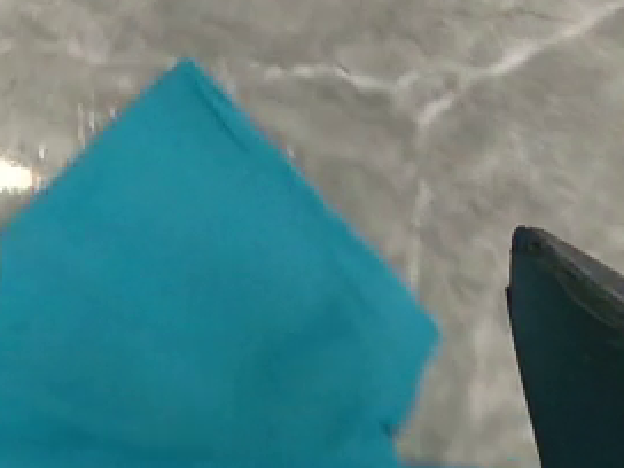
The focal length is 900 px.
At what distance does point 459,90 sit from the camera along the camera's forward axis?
350 mm

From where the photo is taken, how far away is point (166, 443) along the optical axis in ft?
1.03

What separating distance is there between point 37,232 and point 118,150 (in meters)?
0.04

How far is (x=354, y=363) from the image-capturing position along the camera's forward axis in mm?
335

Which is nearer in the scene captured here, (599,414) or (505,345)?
(599,414)

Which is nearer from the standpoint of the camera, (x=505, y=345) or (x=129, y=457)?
(x=129, y=457)

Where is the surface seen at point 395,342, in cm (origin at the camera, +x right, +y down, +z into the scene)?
(3.1, 4.0, 34.1)

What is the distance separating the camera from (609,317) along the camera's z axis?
0.11 meters

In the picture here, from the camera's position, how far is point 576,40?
1.203 ft

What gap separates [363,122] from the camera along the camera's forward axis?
33.7 cm

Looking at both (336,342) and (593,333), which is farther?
(336,342)

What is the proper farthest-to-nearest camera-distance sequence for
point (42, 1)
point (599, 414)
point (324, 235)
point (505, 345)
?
point (505, 345) → point (324, 235) → point (42, 1) → point (599, 414)

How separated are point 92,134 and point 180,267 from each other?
5.5 centimetres

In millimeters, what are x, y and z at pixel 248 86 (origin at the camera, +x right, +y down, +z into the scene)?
(-23, -54, 323)

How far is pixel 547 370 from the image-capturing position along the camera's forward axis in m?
0.13

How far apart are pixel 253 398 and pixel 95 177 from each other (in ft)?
0.31

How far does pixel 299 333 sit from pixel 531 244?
7.69 inches

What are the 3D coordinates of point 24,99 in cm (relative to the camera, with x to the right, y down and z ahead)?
(-9.7, -4.5, 29.8)

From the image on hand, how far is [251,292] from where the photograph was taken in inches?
12.70

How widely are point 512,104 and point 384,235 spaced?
7.6 cm

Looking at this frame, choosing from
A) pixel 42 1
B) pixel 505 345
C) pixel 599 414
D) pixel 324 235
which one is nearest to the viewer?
pixel 599 414

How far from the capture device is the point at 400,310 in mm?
341

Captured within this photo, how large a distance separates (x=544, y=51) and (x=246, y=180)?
0.14 m
